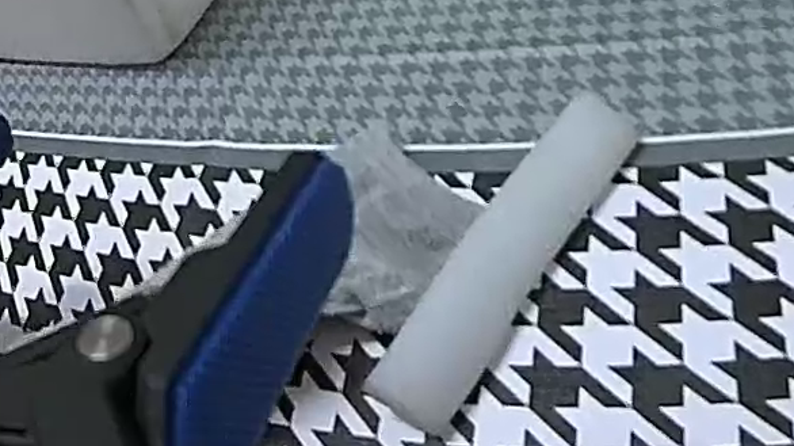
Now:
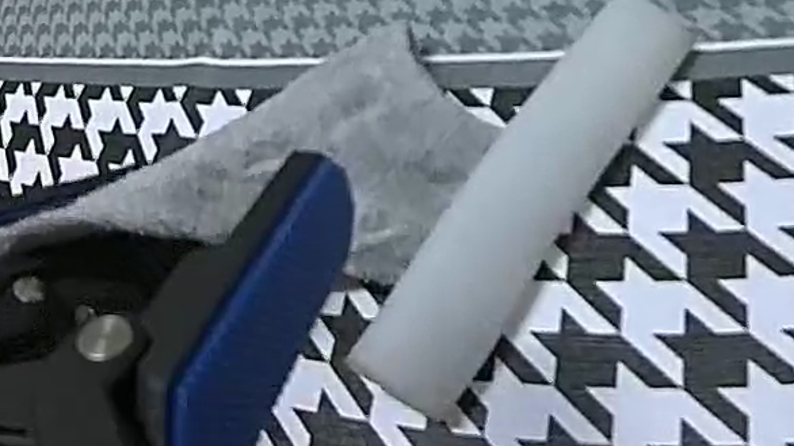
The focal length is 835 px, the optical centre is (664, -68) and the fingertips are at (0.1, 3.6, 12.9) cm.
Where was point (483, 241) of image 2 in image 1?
[470, 293]
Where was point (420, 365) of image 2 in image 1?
[419, 392]
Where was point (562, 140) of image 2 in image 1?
[534, 213]
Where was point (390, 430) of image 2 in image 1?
[395, 444]
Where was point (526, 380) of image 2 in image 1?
[506, 403]
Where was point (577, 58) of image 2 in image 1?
[544, 148]
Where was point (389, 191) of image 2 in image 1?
[396, 258]
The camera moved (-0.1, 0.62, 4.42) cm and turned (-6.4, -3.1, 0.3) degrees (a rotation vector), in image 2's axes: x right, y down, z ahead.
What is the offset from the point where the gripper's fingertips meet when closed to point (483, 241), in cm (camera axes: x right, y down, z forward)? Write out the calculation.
Same point in image 1: (470, 293)
Lens distortion: too large to triangulate
Estimated depth ≈ 15.1 cm
Right of the camera ≈ -3.5 cm
Down from the camera ≈ 6.0 cm
From the fingertips = (right, down, depth) − fingertips = (-3.5, 6.0, 15.1) − (0.1, 3.6, 12.9) = (-3.6, 2.4, 2.2) cm
If I closed now, would that point be between the fingertips? no
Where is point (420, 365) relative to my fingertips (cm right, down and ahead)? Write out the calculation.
Same point in image 1: (419, 392)
Lens distortion: too large to triangulate
Estimated depth ≈ 13.3 cm
Right of the camera ≈ -4.5 cm
Down from the camera ≈ 7.9 cm
From the fingertips = (right, down, depth) − fingertips = (-4.5, 7.9, 13.3) − (0.1, 3.6, 12.9) = (-4.6, 4.3, 0.4) cm
If I closed now, would that point be between the fingertips? no
